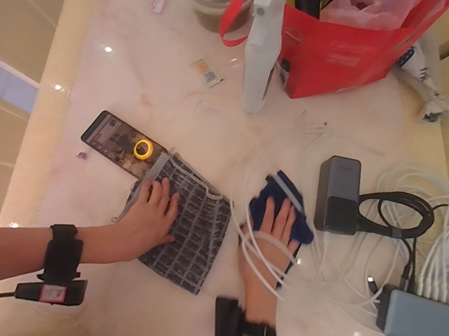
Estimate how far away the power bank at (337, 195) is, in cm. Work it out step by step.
Edges: (343, 157), (336, 234)
Real size across the view: about 13.5 cm
Size in pixels = sqrt((343 - 336)^2 + (234 - 157)^2) = 77 px
Focal length: about 230 px
Distance = focal length * real size / size in pixels = 230 * 13.5 / 77 = 40.3 cm
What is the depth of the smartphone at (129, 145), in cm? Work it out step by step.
Edges: (91, 123), (153, 164)
Real size across the view: about 14.7 cm
Size in pixels = sqrt((153 - 91)^2 + (164 - 123)^2) = 74 px
Distance = focal length * real size / size in pixels = 230 * 14.7 / 74 = 45.7 cm
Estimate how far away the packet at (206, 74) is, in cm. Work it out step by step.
Edges: (194, 61), (216, 84)
Real size across the view: about 7.0 cm
Size in pixels = sqrt((216 - 194)^2 + (84 - 61)^2) = 32 px
Distance = focal length * real size / size in pixels = 230 * 7.0 / 32 = 50.3 cm
